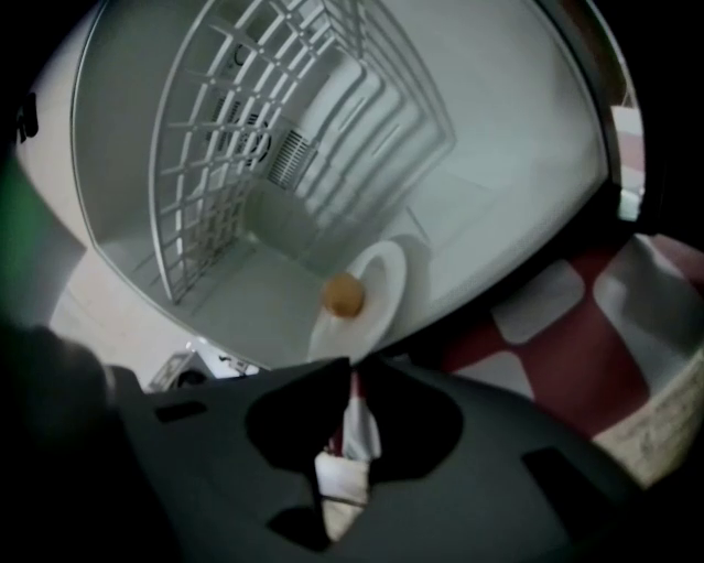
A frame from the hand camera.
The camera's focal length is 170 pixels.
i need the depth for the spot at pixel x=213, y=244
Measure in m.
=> 0.205 metres
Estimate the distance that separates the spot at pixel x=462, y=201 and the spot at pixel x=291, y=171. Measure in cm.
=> 24.5 centimetres
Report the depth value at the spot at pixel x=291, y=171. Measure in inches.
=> 9.0 inches
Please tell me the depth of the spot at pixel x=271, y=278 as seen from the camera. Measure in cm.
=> 29.3 centimetres
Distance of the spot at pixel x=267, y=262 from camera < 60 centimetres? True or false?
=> true
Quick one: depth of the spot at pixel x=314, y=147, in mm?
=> 202 millimetres
